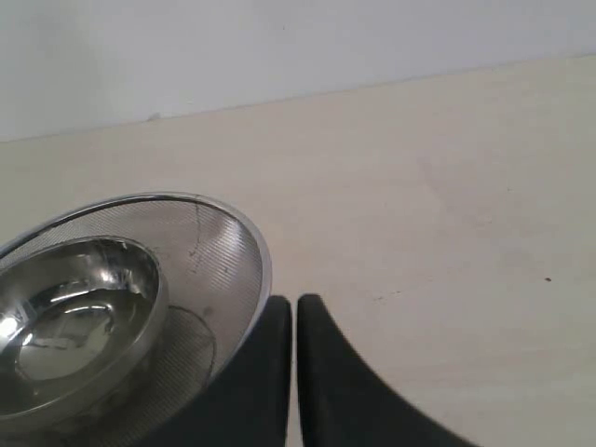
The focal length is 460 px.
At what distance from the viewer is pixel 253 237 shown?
31.8 centimetres

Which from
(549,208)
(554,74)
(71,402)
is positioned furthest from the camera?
(554,74)

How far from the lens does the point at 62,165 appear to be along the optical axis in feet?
2.01

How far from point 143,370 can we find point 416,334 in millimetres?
176

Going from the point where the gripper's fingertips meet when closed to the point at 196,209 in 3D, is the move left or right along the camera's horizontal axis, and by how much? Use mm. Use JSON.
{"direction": "left", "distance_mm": 78}

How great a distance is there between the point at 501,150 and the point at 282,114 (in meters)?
0.29

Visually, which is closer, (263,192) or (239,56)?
(263,192)

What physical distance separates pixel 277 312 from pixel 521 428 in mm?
218

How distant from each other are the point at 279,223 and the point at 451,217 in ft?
0.51

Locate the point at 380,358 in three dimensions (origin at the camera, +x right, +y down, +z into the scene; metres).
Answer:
(0.054, 0.102, 0.300)

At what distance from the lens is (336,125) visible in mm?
587

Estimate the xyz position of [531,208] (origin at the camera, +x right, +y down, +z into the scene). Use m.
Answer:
(0.201, 0.005, 0.397)

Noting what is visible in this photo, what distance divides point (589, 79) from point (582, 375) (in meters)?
0.45

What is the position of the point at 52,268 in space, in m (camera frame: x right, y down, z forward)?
(-0.183, 0.050, 0.347)

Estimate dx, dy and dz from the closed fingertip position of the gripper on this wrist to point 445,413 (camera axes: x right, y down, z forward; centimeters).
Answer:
(8.6, 8.9, 14.5)

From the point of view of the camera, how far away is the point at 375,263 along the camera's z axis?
14.66 inches

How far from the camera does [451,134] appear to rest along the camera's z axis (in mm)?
522

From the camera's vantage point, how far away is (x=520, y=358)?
28.5 cm

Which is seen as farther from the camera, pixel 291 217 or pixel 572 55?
pixel 572 55

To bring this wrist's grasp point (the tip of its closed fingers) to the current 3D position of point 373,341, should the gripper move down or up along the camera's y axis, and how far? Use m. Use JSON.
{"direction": "down", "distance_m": 0.062}

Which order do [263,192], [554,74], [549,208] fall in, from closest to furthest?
[549,208] → [263,192] → [554,74]

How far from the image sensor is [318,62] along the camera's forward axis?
64.5cm

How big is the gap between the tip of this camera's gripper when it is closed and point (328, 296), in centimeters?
23.5

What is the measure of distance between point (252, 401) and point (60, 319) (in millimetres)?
326

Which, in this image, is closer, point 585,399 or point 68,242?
point 585,399

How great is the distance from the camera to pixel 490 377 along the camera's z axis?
27.8cm

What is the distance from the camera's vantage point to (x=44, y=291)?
1.132 feet
